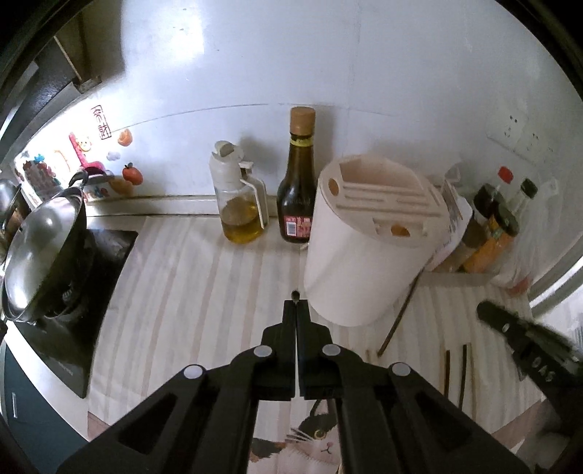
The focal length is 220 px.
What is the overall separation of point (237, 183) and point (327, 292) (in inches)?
7.60

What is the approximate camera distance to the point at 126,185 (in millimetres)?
391

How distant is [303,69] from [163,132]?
250 millimetres

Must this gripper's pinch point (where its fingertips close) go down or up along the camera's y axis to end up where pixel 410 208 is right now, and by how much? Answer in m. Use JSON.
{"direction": "up", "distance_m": 0.073}

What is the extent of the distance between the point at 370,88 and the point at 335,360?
0.318 metres

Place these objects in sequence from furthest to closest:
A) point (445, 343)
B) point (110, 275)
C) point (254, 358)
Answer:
point (110, 275) > point (445, 343) > point (254, 358)

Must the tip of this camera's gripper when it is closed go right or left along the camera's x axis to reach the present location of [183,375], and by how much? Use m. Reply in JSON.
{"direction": "left", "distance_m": 0.035}

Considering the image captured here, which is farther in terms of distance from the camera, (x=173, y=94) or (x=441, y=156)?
(x=441, y=156)

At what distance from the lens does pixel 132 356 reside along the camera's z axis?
26.2 centimetres

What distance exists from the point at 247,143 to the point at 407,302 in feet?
1.206

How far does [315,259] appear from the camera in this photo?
0.258 meters

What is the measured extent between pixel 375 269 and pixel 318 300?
12.4cm

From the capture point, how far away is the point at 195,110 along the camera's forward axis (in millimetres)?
273

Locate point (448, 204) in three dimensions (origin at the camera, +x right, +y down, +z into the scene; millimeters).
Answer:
(226, -64, 263)

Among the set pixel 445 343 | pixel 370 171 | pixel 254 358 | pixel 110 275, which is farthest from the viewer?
pixel 110 275

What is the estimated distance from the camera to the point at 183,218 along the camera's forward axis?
43.8 centimetres

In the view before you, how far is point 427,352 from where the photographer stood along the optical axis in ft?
0.926

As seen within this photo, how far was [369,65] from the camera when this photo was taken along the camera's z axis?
0.207 meters

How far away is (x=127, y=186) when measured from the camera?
1.289ft

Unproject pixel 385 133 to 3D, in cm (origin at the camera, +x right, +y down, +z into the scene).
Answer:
(14.1, -17.5, 28.8)

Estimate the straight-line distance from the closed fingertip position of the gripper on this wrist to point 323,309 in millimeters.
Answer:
186

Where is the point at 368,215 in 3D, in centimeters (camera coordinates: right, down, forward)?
(6.4, -2.7, 18.1)

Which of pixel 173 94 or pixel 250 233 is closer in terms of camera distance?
pixel 173 94

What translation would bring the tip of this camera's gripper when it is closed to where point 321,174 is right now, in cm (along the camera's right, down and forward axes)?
(2.9, -10.8, 8.4)

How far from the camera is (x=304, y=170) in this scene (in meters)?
0.296

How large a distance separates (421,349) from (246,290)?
0.300 meters
